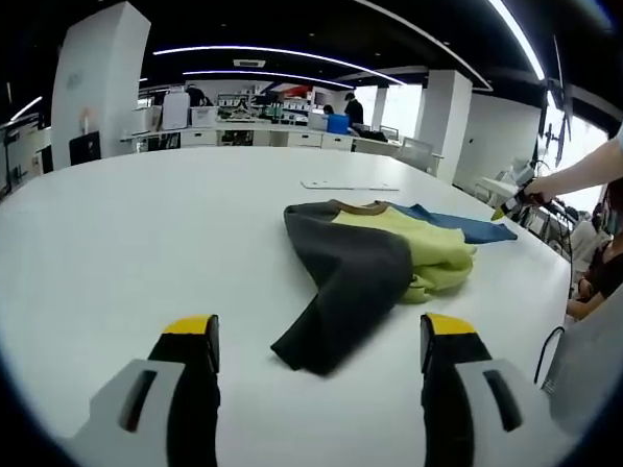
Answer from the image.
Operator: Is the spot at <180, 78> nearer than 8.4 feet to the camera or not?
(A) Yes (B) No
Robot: B
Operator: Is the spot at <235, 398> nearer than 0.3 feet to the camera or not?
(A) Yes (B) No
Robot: B
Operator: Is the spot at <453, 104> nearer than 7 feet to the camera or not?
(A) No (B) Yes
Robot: A
